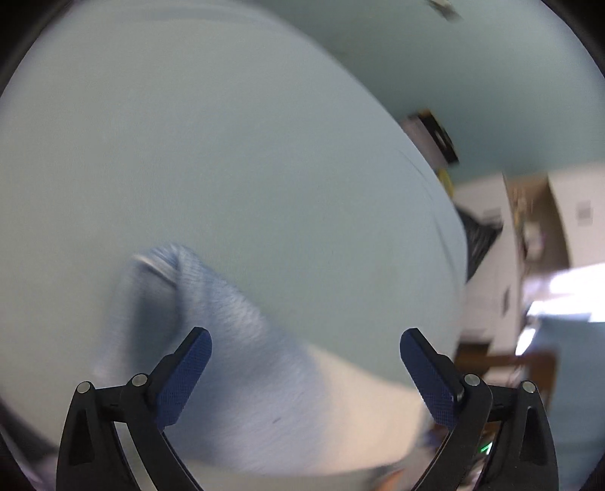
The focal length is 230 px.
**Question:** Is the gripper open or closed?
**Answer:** It is open.

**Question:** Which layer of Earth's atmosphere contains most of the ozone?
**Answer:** The stratosphere

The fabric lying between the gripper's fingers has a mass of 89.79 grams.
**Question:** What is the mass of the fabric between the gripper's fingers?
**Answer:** Its mass is 89.79 grams.

**Question:** Of pixel (452, 162) and the pale green bed sheet seen at (246, 159), which lies nearer to the camera? Answer in JSON.
**Answer:** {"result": "pale green bed sheet seen at (246, 159)"}

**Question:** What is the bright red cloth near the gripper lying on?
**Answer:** The cloth near the gripper is blue and white, not bright red, and it lies on a pale green sheet.

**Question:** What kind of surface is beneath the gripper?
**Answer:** It is a wide, soft-looking surface covered with a plain pale fabric, like a bed.

